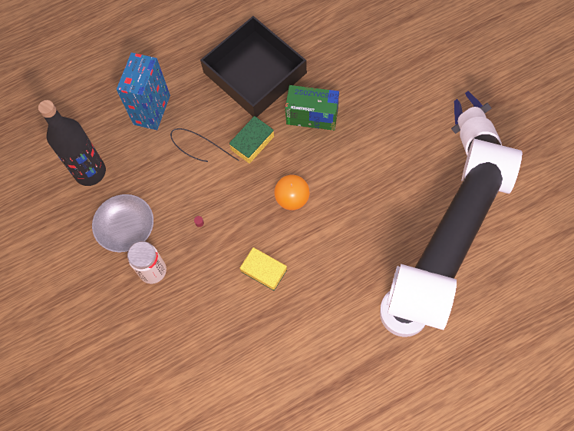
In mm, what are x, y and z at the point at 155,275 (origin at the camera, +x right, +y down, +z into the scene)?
(-280, 127, 1593)

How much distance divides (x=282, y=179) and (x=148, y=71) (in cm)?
37.8

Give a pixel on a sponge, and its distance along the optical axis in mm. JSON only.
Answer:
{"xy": [263, 269], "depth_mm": 1611}

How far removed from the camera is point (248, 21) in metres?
1.811

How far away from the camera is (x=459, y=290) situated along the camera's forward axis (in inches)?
63.22

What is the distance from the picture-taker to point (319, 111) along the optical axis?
168.8 cm

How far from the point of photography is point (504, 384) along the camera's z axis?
153.1cm

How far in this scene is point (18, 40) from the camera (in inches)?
74.23

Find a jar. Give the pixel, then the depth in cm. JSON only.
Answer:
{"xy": [146, 262], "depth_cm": 153.3}

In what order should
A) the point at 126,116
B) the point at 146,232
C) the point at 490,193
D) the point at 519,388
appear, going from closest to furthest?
the point at 490,193
the point at 519,388
the point at 146,232
the point at 126,116

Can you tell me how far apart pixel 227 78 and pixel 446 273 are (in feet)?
2.957

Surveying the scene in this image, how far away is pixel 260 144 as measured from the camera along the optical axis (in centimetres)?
171.5

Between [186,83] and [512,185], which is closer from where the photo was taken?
[512,185]

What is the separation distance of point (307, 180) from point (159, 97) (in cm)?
39.3

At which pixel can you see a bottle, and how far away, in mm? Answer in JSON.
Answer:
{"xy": [72, 146], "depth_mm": 1557}

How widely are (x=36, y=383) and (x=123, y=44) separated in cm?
84.2

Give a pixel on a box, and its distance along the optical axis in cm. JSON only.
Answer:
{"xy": [311, 107], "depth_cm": 169.2}

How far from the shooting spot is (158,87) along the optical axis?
1712 millimetres

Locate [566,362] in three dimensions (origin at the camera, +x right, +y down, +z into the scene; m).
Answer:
(0.577, 0.302, 1.542)

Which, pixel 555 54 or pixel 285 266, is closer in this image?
pixel 285 266

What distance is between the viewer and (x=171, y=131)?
5.808 ft
